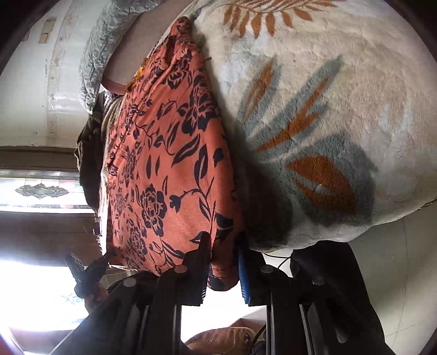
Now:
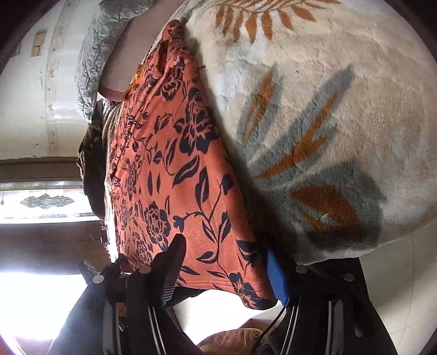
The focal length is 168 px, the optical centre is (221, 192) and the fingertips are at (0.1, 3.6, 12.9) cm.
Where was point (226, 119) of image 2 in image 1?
[228, 101]
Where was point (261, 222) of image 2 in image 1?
[255, 195]
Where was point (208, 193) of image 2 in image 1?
[206, 169]
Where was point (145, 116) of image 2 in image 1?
[149, 103]
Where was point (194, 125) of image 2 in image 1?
[197, 107]
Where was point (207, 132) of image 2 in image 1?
[208, 112]
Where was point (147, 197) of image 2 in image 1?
[144, 181]
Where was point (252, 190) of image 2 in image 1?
[249, 164]
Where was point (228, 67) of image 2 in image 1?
[233, 57]
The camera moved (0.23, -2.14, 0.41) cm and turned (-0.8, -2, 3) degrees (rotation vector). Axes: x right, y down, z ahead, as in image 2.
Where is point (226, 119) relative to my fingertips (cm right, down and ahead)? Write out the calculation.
Match in image 1: (228, 101)
Lens distortion: too large to triangulate
Estimated depth ≈ 11.7 cm
Right of the camera ≈ 0.4 cm
Down from the camera ≈ -5.4 cm
From the fingertips = (right, down, depth) − fingertips = (0.4, -5.4, 11.7) − (0.1, 3.6, 12.9) = (0.3, -9.0, -1.2) cm
If I closed now, would that point be between the fingertips? no
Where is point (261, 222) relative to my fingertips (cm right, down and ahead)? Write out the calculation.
Match in image 1: (255, 195)
Lens distortion: small
With the camera's turn undone = (255, 195) rotated by (0.8, 2, -3) degrees = (261, 191)
Parallax in y = 191 − 222 = -31 px
Pixels from centre = 191 − 192 = -1 px
Depth = (focal length × move down − pixels from centre × move ahead) ÷ parallax = (168 × (-2.14) − (-1) × 0.41) ÷ (-31) = (-359.52 − (-0.41)) ÷ (-31) = -359.11 ÷ (-31) = 11.6 cm
Right of the camera ≈ 2.9 cm
Down from the camera ≈ 2.2 cm
From the fingertips = (right, down, depth) − fingertips = (2.9, 2.2, 11.6) − (0.1, 3.6, 12.9) = (2.8, -1.4, -1.3) cm
If I closed now, would that point be between the fingertips? maybe
